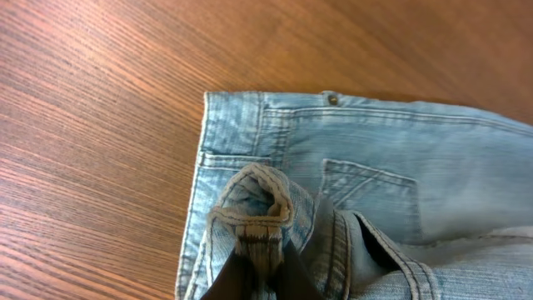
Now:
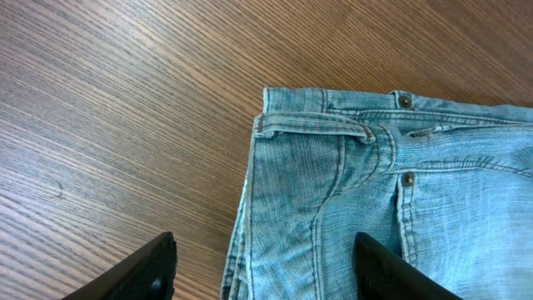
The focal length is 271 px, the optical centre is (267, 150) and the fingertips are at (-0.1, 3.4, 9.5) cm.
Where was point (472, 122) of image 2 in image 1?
[392, 116]
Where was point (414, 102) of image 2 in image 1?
[341, 100]
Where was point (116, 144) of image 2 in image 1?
[58, 153]
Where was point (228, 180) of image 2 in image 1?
[177, 182]
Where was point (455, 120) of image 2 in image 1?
[378, 114]
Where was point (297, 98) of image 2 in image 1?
[235, 100]
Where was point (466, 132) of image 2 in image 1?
[386, 124]
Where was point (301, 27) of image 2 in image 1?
[236, 38]
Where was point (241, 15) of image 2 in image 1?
[180, 27]
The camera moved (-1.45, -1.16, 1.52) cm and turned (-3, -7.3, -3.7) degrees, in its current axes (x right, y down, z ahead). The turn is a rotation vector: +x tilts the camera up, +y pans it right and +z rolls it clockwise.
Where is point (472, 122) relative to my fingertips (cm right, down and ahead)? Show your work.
Match in image 1: (392, 116)
Lens distortion: small, but there's too little parallax to triangulate reliably
Depth ~ 20.2 cm
Right of the camera ~ 15.5 cm
Down from the camera ~ -2.1 cm
From the fingertips = (right, down, depth) - fingertips = (15.5, -2.1, 20.2) - (-0.1, 3.4, 9.5) = (15.6, -5.5, 10.7) cm
Would the fingertips close on that exact spot? no
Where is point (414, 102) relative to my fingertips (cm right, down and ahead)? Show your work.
Match in image 1: (341, 100)
Lens distortion: small
Without the rotation = (341, 100) rotated by (3, 7.3, 3.7) degrees = (384, 89)
Disparity in x = 384 - 414 = -30 px
Pixels from centre = 384 - 267 = 117 px
Depth = (focal length * move right - pixels from centre * move ahead) / disparity = (271 * (-1.45) - 117 * 1.52) / (-30) = (-392.95 - 177.84) / (-30) = -570.79 / (-30) = 19.0 cm
Right of the camera = (x - centre x) * depth / focal length = (414 - 267) * 19.0 / 271 = 10.3 cm
Down from the camera = (y - centre y) * depth / focal length = (102 - 150) * 19.0 / 271 = -3.4 cm
From the fingertips = (right, down, depth) - fingertips = (10.3, -3.4, 19.0) - (-0.1, 3.4, 9.5) = (10.4, -6.8, 9.5) cm
Would the fingertips close on that exact spot? no
